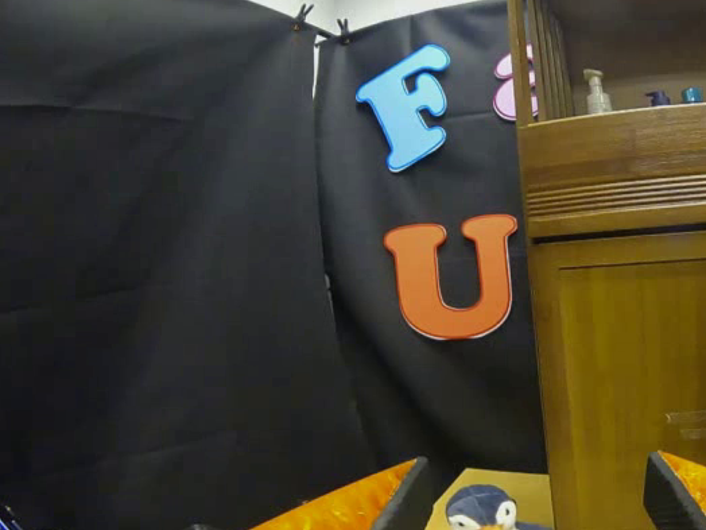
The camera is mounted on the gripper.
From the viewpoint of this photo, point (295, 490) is 33.4 inches away.
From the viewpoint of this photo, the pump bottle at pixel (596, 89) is 23.6 inches away.
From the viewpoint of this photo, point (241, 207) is 35.3 inches away.
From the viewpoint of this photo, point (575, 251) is 15.6 inches away.
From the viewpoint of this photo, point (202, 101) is 33.1 inches away.
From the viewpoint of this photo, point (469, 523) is 17.9 inches away.
